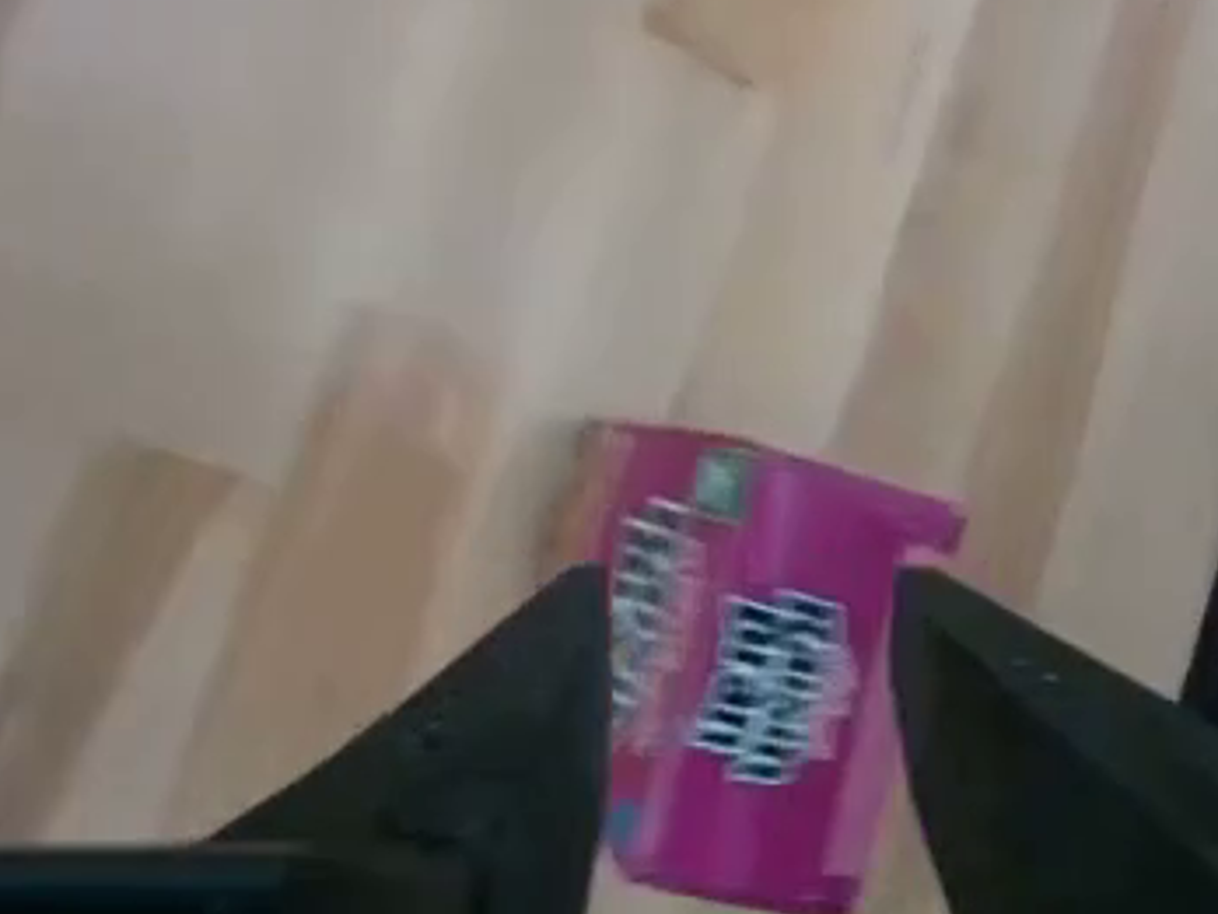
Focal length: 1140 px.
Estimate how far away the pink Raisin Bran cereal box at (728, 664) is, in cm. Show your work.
Physical span ≈ 7.0 cm
Edge pixels: (671, 887), (783, 453)
Span in pixels = √((783 − 671)² + (887 − 453)²) = 448 px
Depth = focal length × physical span / span in pixels = 1140 × 7.0 / 448 = 17.8 cm
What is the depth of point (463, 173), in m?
0.283
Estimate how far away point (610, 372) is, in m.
0.296
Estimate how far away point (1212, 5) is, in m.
0.355
